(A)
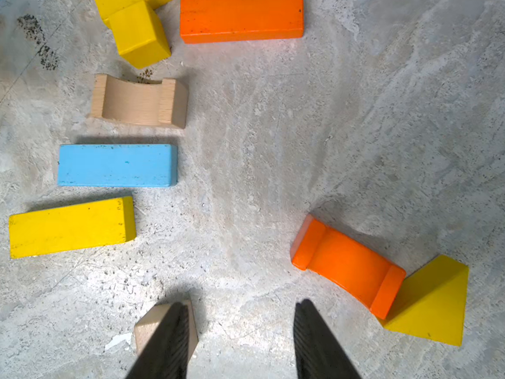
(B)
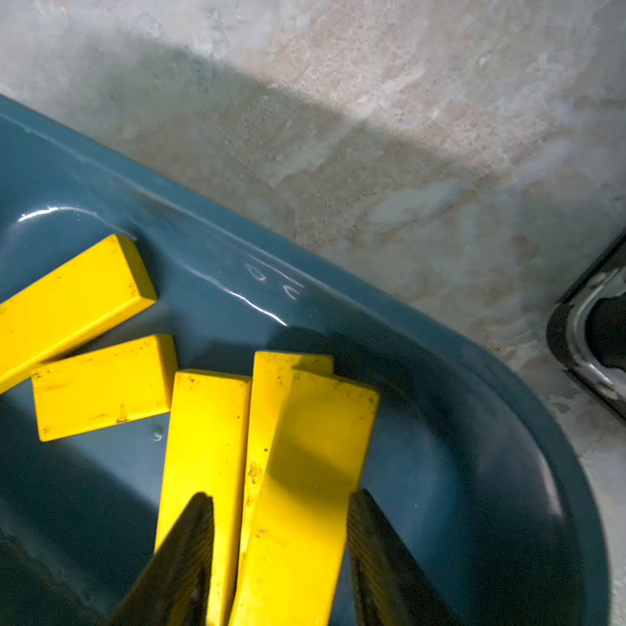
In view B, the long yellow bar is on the left.
